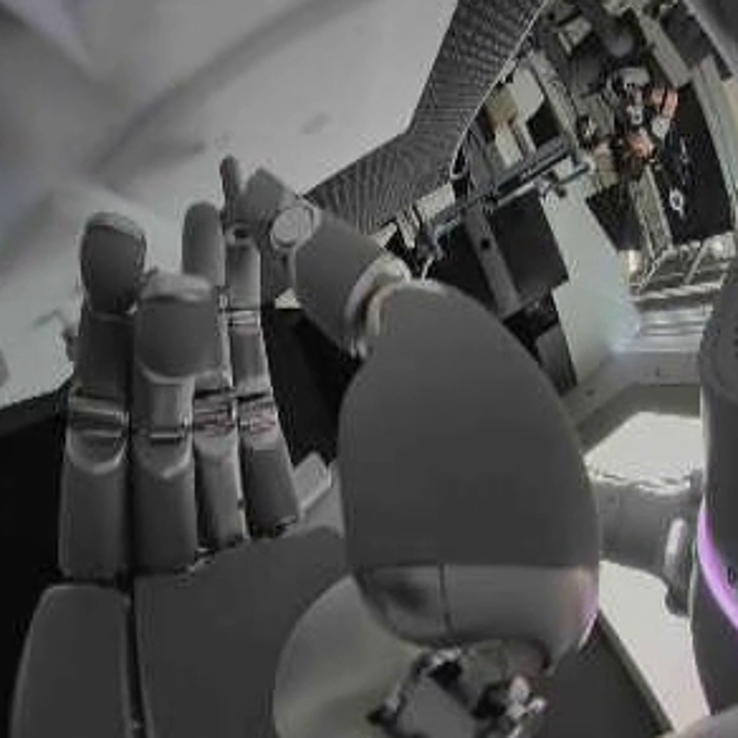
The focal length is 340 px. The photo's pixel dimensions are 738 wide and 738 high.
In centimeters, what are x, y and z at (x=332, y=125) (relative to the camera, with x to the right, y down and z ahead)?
(-1.7, -10.6, 16.3)

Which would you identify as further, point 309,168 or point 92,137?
point 309,168

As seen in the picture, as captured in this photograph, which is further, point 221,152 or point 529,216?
point 529,216

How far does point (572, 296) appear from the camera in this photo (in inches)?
126.19

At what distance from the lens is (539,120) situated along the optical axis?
117.4 cm

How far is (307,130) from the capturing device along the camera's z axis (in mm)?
149

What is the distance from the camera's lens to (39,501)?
0.267 m

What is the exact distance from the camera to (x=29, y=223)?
0.072m

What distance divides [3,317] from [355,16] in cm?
18.8

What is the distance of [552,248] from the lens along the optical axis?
1.149 meters

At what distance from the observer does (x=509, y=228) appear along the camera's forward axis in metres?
1.185

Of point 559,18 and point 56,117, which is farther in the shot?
point 559,18

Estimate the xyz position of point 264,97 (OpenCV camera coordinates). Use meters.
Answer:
(-0.036, -0.081, 0.104)

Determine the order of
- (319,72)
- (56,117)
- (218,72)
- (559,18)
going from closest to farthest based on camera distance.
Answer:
1. (56,117)
2. (218,72)
3. (319,72)
4. (559,18)

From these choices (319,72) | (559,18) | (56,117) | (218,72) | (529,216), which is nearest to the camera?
(56,117)

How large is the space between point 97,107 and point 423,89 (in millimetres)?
195

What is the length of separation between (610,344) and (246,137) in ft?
13.431

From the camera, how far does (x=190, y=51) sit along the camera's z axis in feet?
0.223

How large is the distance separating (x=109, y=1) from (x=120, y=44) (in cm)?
1.2

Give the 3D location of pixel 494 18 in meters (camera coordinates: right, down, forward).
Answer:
(0.083, -0.162, 0.154)

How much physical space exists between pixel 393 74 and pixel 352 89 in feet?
0.097

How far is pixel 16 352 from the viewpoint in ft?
0.425

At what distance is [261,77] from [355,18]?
0.038m
